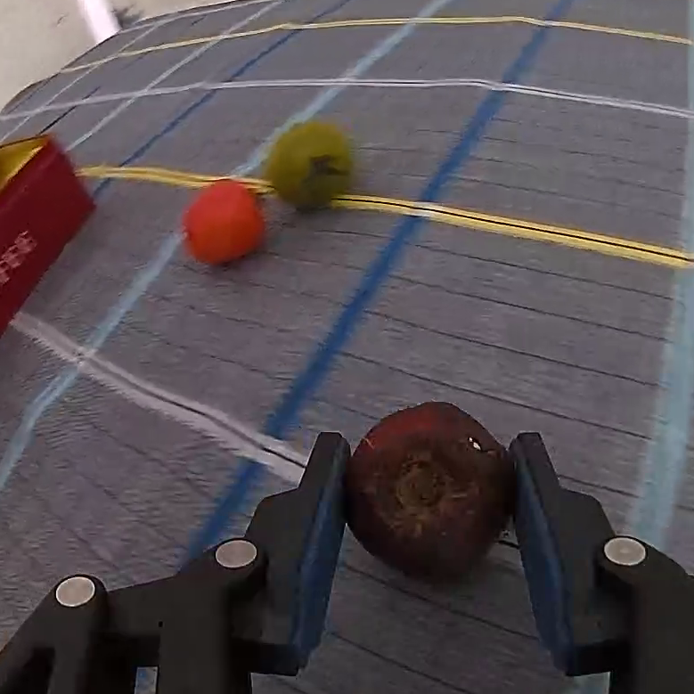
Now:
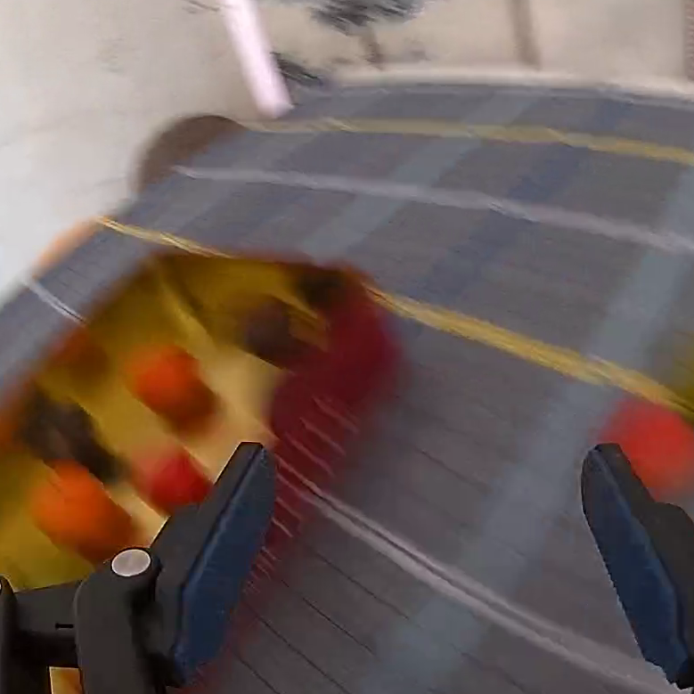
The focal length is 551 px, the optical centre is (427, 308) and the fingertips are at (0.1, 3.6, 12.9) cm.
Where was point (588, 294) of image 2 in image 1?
[251, 132]
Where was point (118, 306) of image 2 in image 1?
out of view
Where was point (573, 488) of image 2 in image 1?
[174, 272]
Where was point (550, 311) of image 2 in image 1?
[210, 149]
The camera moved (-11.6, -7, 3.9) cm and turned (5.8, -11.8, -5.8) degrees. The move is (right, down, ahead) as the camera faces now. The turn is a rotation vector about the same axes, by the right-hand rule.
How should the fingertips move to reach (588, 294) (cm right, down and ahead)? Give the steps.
In image 1: (251, 132)
Lens distortion: too large to triangulate
Depth by eye ≈ 27.7 cm
Right of the camera ≈ 8.4 cm
Down from the camera ≈ -0.7 cm
From the fingertips = (right, down, depth) - fingertips = (8.4, -0.7, 27.7) - (0.1, 3.6, 12.9) = (8.3, -4.3, 14.8) cm
If I closed now, would that point be between the fingertips? no
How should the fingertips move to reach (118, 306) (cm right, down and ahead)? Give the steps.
In image 1: out of view, so can't triangulate
Depth by eye ≈ 30.4 cm
Right of the camera ≈ -19.2 cm
Down from the camera ≈ -0.1 cm
From the fingertips = (right, down, depth) - fingertips = (-19.2, -0.1, 30.4) - (0.1, 3.6, 12.9) = (-19.3, -3.7, 17.5) cm
If I closed now, would that point be between the fingertips? no
